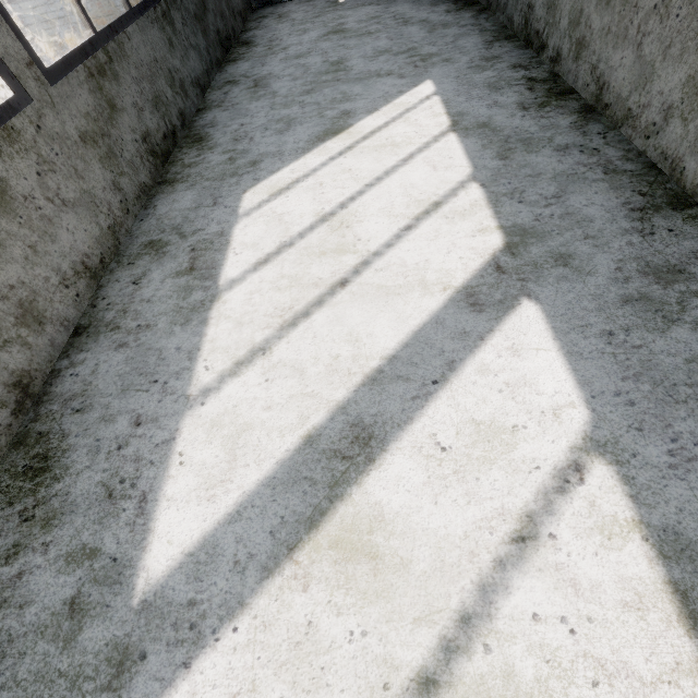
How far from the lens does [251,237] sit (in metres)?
2.24

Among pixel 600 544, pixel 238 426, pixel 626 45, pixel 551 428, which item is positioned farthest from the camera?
pixel 626 45

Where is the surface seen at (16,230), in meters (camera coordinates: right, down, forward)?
(-1.64, -0.58, 1.72)

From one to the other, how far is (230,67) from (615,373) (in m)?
5.49

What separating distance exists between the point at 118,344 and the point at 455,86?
11.2ft

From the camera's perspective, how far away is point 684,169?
188 centimetres

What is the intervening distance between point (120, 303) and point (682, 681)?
270cm

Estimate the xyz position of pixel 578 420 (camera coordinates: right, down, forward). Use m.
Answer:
(0.84, 0.26, 1.27)

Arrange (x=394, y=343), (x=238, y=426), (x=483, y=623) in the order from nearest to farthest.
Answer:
(x=483, y=623) < (x=238, y=426) < (x=394, y=343)

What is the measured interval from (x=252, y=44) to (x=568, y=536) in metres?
6.61

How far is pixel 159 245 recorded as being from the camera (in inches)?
92.1

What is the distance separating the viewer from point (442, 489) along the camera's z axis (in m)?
1.21

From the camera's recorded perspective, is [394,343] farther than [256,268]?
No

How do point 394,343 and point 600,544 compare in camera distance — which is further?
point 394,343

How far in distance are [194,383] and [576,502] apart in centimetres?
157

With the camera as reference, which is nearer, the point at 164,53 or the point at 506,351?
the point at 506,351

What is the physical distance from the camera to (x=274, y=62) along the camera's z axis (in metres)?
4.32

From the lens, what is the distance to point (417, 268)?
72.9 inches

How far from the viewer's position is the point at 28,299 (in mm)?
1744

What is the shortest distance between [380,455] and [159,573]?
33.5 inches

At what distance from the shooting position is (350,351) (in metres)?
1.60

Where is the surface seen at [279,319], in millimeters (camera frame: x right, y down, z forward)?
(-355, -154, 1788)

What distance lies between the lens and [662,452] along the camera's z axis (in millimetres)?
1172
